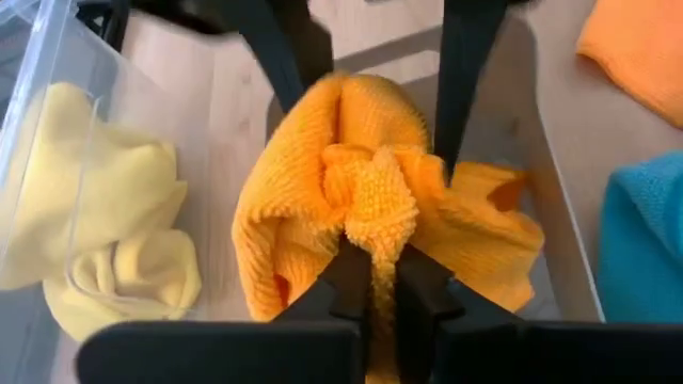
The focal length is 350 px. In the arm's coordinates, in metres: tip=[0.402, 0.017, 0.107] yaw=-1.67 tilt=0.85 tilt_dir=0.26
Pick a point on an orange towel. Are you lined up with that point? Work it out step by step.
Orange towel: at (347, 176)
Spot straight below the gripper: (433, 301)
Gap right in the image ≈ -0.004 m
Gap up in the image ≈ 0.023 m
Image right, in the arm's axes = (cos(yaw), sin(yaw)) = (cos(-1.67), sin(-1.67)) = (-0.099, -0.995)
Image up, in the arm's axes = (-sin(yaw), cos(yaw)) = (0.995, -0.099)
Move = gap right × image right + gap up × image up = -0.004 × (-0.099, -0.995) + 0.023 × (0.995, -0.099) = (0.023, 0.002) m
Target = tip + move = (0.402, 0.017) + (0.023, 0.002) = (0.425, 0.019) m
Length of the move = √(0.023² + 0.002²) = 0.023 m
Lined up (within 0.02 m)? 0.023 ≥ 0.02, so no
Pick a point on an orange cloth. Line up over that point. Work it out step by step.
Orange cloth: at (632, 35)
Spot straight below the gripper: (433, 301)
Gap right in the image ≈ 0.134 m
Gap up in the image ≈ 0.140 m
Image right, in the arm's axes = (cos(yaw), sin(yaw)) = (cos(-1.67), sin(-1.67)) = (-0.099, -0.995)
Image up, in the arm's axes = (-sin(yaw), cos(yaw)) = (0.995, -0.099)
Move = gap right × image right + gap up × image up = 0.134 × (-0.099, -0.995) + 0.140 × (0.995, -0.099) = (0.126, -0.147) m
Target = tip + move = (0.402, 0.017) + (0.126, -0.147) = (0.528, -0.130) m
Length of the move = √(0.126² + (-0.147)²) = 0.194 m
Lined up before moving (within 0.02 m)? 0.194 ≥ 0.02, so no
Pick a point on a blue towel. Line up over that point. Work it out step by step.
Blue towel: at (641, 241)
Spot straight below the gripper: (433, 301)
Gap right in the image ≈ 0.099 m
Gap up in the image ≈ 0.016 m
Image right, in the arm's axes = (cos(yaw), sin(yaw)) = (cos(-1.67), sin(-1.67)) = (-0.099, -0.995)
Image up, in the arm's axes = (-sin(yaw), cos(yaw)) = (0.995, -0.099)
Move = gap right × image right + gap up × image up = 0.099 × (-0.099, -0.995) + 0.016 × (0.995, -0.099) = (0.006, -0.100) m
Target = tip + move = (0.402, 0.017) + (0.006, -0.100) = (0.408, -0.083) m
Length of the move = √(0.006² + (-0.100)²) = 0.100 m
Lined up before moving (within 0.02 m)? 0.100 ≥ 0.02, so no
